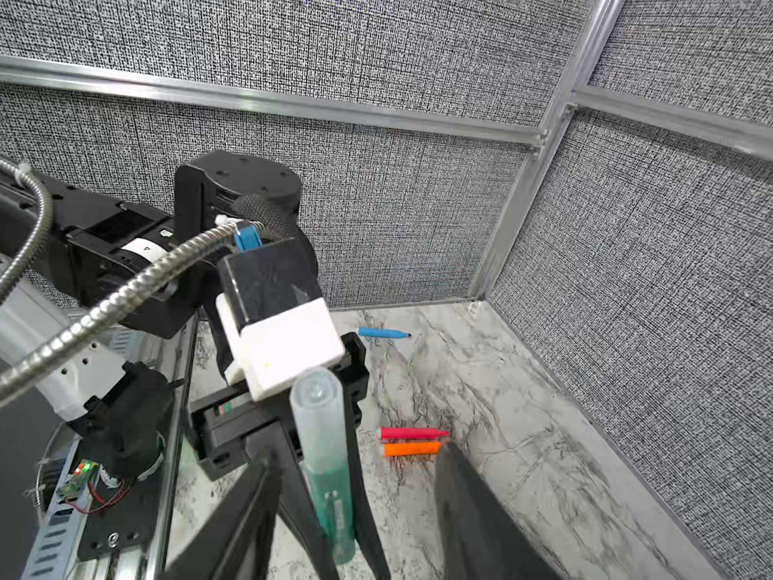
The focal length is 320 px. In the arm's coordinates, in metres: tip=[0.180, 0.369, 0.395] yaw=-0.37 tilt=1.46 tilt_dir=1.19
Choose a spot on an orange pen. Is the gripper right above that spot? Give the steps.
Orange pen: at (393, 450)
Going straight down, the gripper lands at: (336, 565)
Error right in the image ≈ 0.103 m
Error up in the image ≈ 0.235 m
Image right, in the arm's axes = (cos(yaw), sin(yaw)) = (cos(-0.37), sin(-0.37)) = (0.932, -0.362)
Image up, in the arm's axes = (-sin(yaw), cos(yaw)) = (0.362, 0.932)
Move = error right × image right + error up × image up = 0.103 × (0.932, -0.362) + 0.235 × (0.362, 0.932) = (0.181, 0.182) m
Target = tip + move = (0.180, 0.369) + (0.181, 0.182) = (0.361, 0.551) m
Distance to move = √(0.181² + 0.182²) = 0.257 m
Lined up (within 0.02 m)? 0.257 ≥ 0.02, so no
